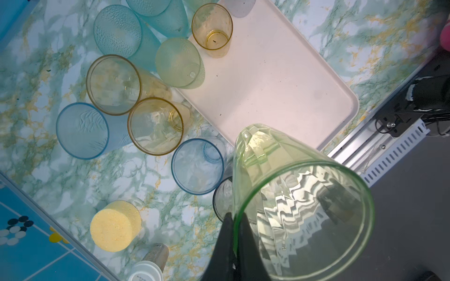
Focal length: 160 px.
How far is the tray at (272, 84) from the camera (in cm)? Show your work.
True size ≈ 27.0 cm
Opposite edges: (216, 128), (309, 44)
Size in the image = √((309 − 216)² + (128 − 44)²) = 125 px
Depth = focal length × true size ÷ size in the image = 160 × 27.0 ÷ 125 = 34.6 cm
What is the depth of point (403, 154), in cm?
37.5
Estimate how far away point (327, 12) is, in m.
0.35
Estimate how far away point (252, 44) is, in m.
0.35
